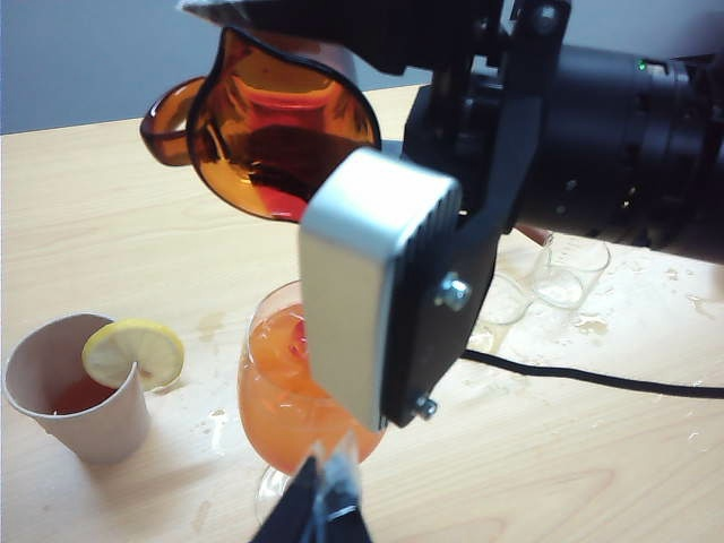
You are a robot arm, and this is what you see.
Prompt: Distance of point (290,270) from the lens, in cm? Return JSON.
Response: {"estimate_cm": 51}

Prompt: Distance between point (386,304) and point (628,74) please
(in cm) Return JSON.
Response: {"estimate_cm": 11}

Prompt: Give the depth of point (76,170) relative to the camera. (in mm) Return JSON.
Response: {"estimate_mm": 567}

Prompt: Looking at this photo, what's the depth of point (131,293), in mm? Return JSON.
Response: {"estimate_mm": 467}

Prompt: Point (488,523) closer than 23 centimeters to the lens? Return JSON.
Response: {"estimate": false}

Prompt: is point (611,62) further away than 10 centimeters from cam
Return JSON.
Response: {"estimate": true}

